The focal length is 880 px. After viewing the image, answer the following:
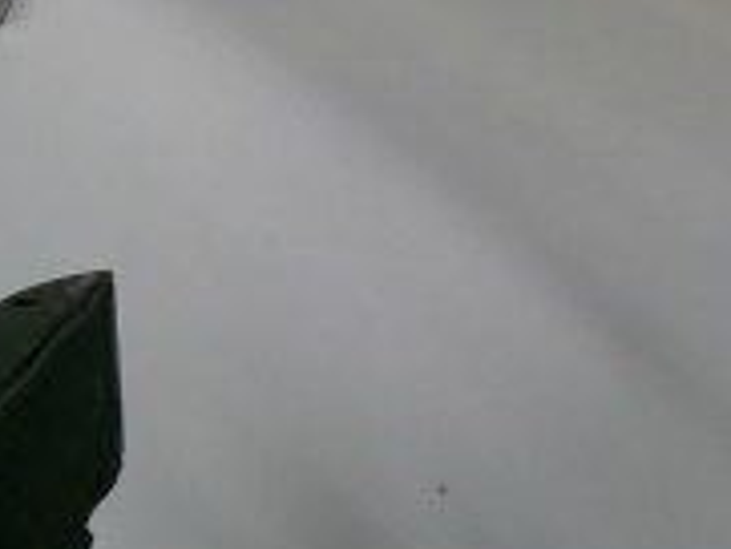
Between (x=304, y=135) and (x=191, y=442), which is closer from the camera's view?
(x=191, y=442)

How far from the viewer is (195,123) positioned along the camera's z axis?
22.4 cm

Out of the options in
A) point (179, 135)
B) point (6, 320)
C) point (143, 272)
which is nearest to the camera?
point (6, 320)

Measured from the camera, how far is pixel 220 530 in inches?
6.72

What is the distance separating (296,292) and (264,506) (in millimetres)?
48

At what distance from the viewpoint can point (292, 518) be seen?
0.563 feet

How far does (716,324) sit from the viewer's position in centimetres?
19.0

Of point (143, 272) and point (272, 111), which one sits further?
point (272, 111)

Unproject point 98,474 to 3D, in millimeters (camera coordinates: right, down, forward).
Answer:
(-27, 20, 88)

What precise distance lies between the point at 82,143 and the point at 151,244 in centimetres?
3.8

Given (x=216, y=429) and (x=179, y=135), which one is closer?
(x=216, y=429)

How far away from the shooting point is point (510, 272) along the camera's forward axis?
7.81 inches

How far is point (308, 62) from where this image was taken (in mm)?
233

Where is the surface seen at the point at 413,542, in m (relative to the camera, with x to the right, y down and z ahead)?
(0.009, 0.051, 0.168)

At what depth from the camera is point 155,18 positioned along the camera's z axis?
24.4 cm

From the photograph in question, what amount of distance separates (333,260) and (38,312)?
11.8 cm

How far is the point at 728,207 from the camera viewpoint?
206mm

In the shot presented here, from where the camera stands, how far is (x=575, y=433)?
17.8cm

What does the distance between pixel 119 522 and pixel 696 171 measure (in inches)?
6.02

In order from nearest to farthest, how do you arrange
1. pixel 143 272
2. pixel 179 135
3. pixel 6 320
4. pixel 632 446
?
pixel 6 320, pixel 632 446, pixel 143 272, pixel 179 135

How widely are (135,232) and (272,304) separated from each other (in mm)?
40

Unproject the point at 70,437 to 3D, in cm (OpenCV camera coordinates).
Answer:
(-2.8, 1.5, 8.3)
